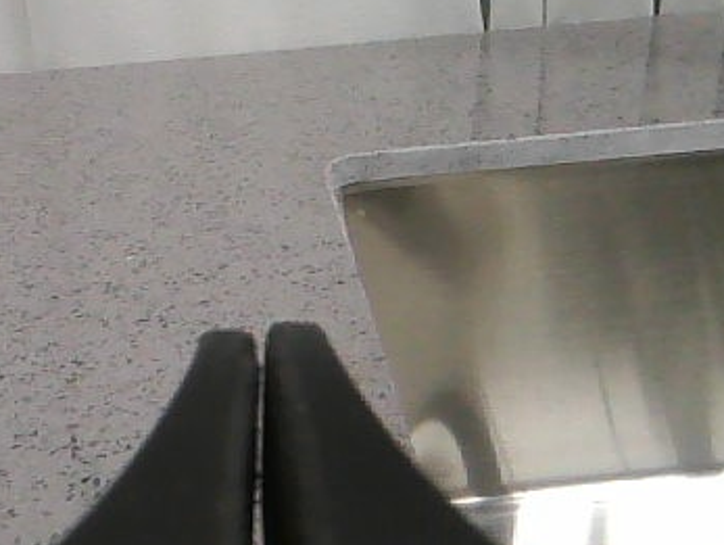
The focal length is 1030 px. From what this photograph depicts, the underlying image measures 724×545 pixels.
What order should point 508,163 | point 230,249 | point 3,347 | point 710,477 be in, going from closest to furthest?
1. point 3,347
2. point 230,249
3. point 508,163
4. point 710,477

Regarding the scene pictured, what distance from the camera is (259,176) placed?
1.512 feet

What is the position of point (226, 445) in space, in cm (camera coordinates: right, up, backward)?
(-1.2, -1.5, -9.2)

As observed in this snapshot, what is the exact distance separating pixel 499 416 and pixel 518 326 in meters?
0.05

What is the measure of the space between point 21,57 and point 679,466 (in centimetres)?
43.4

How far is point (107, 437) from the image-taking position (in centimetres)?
30.1

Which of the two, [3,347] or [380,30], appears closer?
[3,347]

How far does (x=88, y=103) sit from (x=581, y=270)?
0.893 ft

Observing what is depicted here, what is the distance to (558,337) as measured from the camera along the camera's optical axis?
0.53 m

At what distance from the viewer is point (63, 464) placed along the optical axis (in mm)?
291

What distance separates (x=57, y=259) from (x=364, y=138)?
6.63 inches

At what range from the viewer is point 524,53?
0.60m

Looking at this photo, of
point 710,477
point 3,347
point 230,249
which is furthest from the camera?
point 710,477

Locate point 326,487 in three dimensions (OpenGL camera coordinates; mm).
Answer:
(-3, -17, -87)

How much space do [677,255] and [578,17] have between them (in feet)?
0.63

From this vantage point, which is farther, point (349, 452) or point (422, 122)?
point (422, 122)

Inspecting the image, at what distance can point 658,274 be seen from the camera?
527 millimetres

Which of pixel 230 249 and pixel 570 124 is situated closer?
pixel 230 249

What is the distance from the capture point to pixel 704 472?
0.58 metres

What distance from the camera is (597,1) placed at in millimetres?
640

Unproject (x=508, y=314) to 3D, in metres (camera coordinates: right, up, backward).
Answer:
(0.070, -0.020, -0.518)

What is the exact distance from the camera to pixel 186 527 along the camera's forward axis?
79 millimetres

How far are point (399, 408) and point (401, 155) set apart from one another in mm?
194
